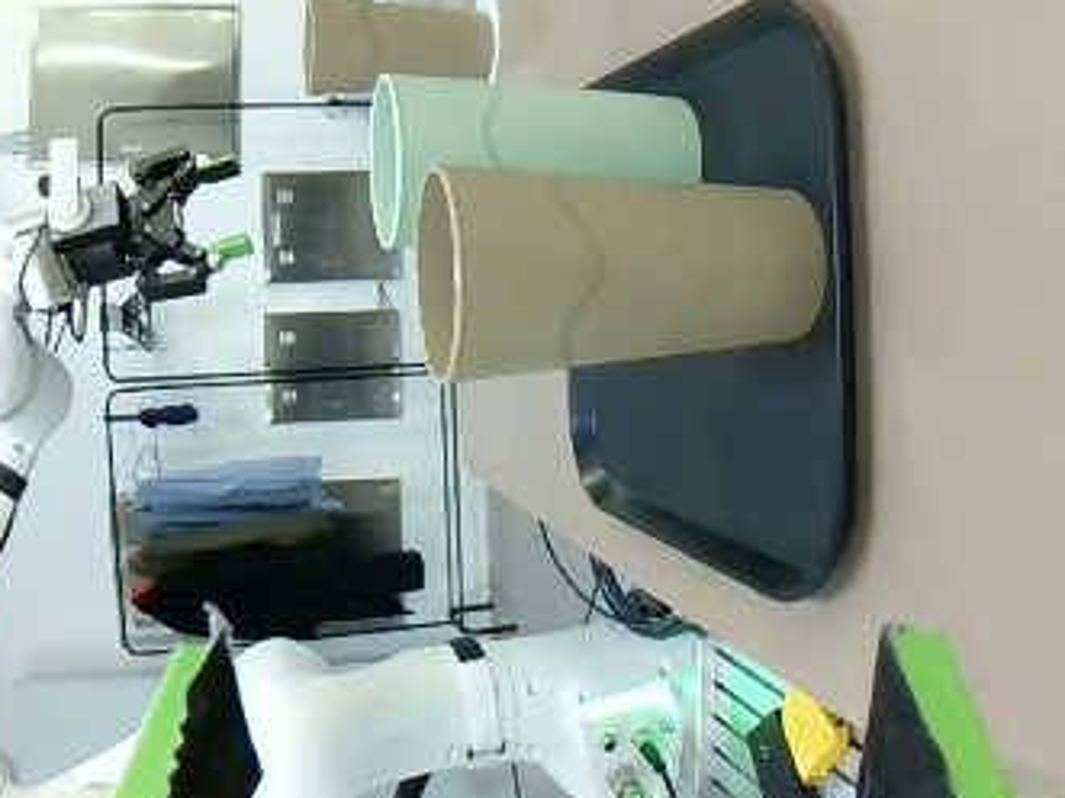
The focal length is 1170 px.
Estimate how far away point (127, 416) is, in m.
4.02
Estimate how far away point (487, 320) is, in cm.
42.3
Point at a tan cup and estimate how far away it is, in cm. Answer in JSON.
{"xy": [551, 271], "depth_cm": 42.6}
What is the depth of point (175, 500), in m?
4.05
